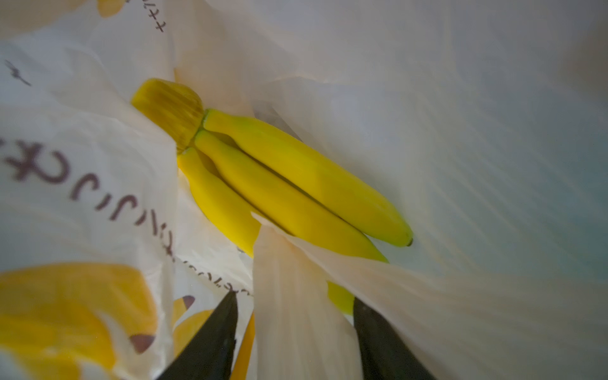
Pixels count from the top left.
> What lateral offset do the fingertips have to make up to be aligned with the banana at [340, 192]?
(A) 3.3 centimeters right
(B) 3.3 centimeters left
(A) 3.3 centimeters right
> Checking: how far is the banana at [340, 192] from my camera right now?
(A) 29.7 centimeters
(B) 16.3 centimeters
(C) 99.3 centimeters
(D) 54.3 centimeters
(B) 16.3 centimeters
